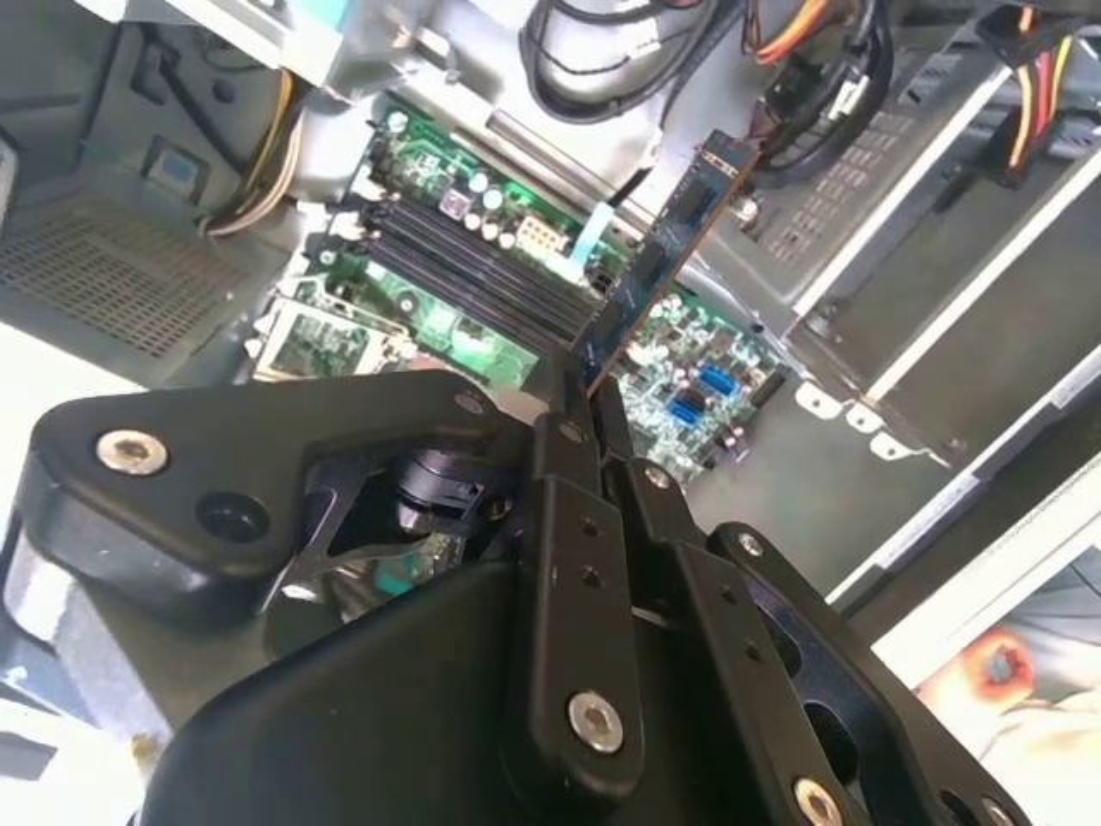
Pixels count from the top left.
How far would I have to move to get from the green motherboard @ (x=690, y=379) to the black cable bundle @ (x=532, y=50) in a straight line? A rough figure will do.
Approx. 7 inches.
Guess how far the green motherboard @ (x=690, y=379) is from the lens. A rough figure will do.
Approx. 14 inches.
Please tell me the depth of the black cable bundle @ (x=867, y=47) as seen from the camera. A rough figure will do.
Approx. 9 inches.
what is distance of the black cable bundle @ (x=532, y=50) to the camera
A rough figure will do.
Approx. 12 inches.
